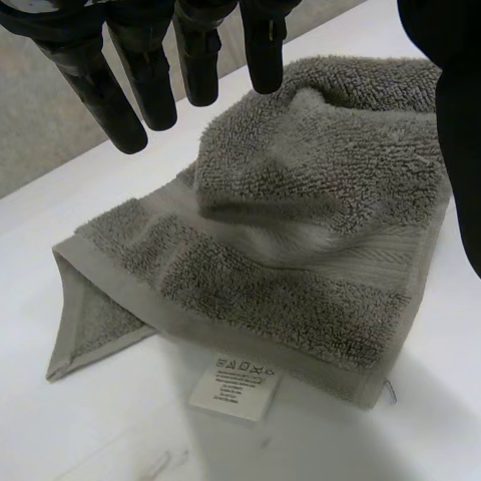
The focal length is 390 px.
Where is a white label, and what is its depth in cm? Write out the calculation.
Position in the image: (237, 388)
Endpoints: (227, 413), (242, 359)
Size in the image = √((242 - 227)² + (413 - 359)²) = 56 px
Physical size ≈ 2.9 cm
Depth = focal length · physical size / size in the image = 390 · 2.9 / 56 = 20.2 cm
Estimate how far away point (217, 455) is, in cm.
17.4
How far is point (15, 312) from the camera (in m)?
0.334
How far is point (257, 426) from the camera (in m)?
0.179
